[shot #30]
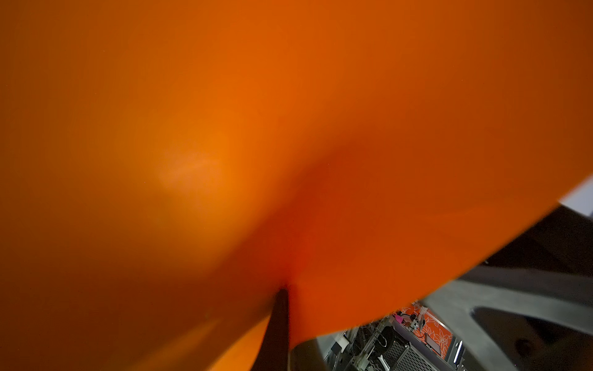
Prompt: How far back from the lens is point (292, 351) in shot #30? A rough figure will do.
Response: approximately 0.07 m

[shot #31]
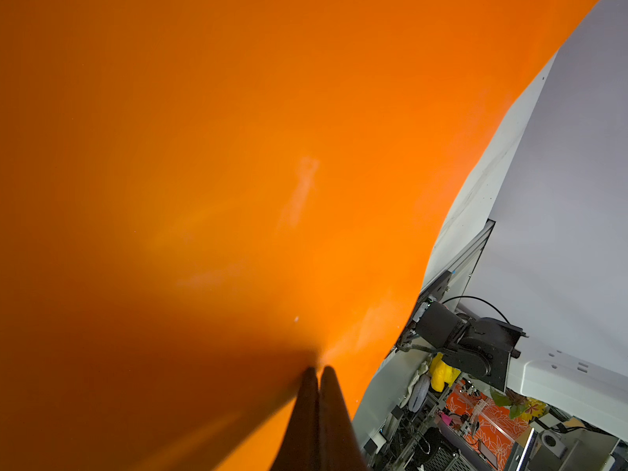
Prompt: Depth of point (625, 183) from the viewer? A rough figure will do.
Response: approximately 0.42 m

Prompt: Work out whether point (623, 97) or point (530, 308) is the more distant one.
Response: point (530, 308)

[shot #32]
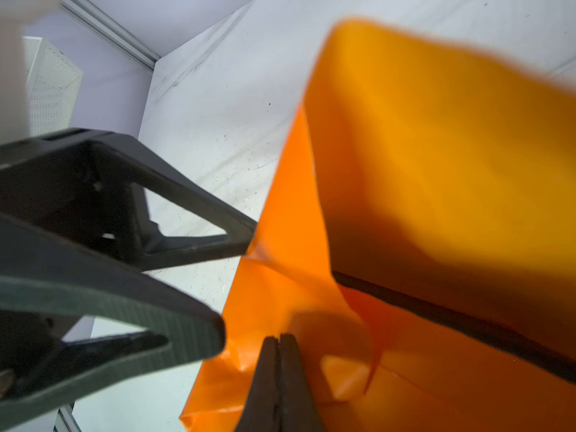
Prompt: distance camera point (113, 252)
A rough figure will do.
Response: approximately 0.12 m

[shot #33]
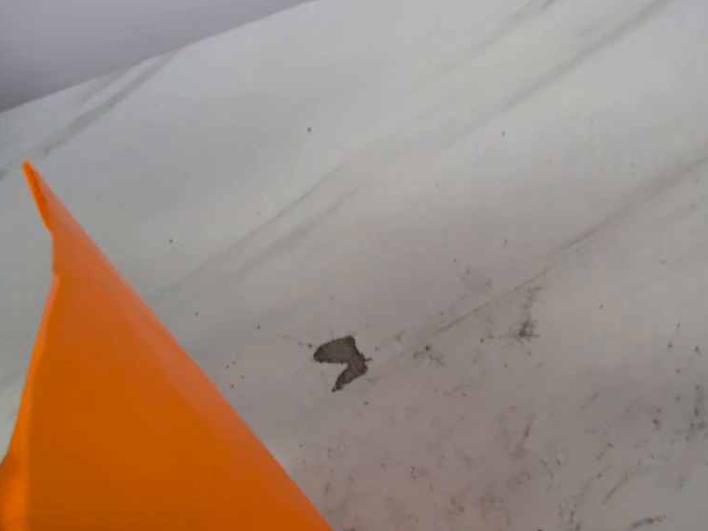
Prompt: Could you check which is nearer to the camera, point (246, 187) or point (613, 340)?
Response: point (613, 340)

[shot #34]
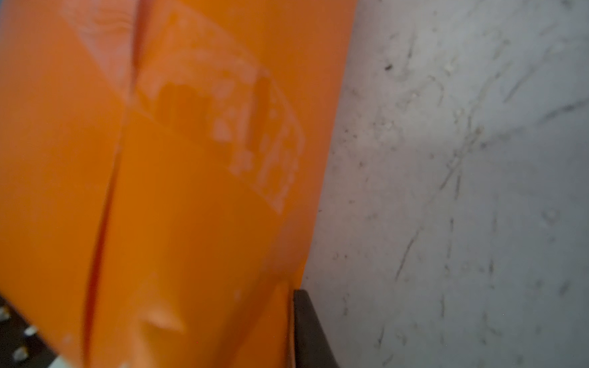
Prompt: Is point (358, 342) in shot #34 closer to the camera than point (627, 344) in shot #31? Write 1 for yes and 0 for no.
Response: 1

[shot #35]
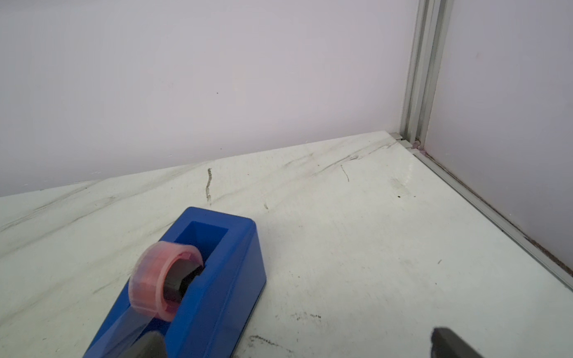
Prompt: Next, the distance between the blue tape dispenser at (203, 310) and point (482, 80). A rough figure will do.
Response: approximately 0.38 m

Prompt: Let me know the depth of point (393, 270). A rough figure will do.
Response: approximately 0.23 m

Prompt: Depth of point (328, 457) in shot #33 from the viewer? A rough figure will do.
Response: approximately 0.28 m

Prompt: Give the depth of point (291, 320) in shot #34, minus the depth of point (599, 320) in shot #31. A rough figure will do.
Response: -0.44 m

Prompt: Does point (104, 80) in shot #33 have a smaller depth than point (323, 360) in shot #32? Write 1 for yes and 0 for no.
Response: 0

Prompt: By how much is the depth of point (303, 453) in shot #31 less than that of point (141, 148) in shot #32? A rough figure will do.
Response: 0.05 m

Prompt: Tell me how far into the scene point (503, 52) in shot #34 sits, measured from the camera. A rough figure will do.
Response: approximately 0.08 m

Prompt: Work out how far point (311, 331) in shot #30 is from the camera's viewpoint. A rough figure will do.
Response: approximately 0.07 m

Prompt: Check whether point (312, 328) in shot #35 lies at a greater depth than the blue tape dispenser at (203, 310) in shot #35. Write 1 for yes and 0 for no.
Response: 1

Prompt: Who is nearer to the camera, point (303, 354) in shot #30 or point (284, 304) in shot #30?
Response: point (303, 354) in shot #30

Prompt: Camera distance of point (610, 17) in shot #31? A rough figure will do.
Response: approximately 0.36 m

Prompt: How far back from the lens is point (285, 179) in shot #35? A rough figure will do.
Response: approximately 0.35 m

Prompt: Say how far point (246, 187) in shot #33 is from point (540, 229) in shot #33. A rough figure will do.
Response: approximately 0.19 m

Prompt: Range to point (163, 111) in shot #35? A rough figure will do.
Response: approximately 0.38 m

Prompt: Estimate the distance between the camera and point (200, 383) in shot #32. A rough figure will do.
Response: approximately 0.11 m

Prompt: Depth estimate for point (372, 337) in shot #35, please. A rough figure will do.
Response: approximately 0.19 m

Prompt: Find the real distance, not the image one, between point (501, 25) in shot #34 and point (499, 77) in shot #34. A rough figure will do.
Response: approximately 0.02 m

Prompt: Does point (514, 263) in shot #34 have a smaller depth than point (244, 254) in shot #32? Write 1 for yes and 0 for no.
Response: 1

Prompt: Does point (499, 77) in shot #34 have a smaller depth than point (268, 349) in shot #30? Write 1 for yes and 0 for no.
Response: 0

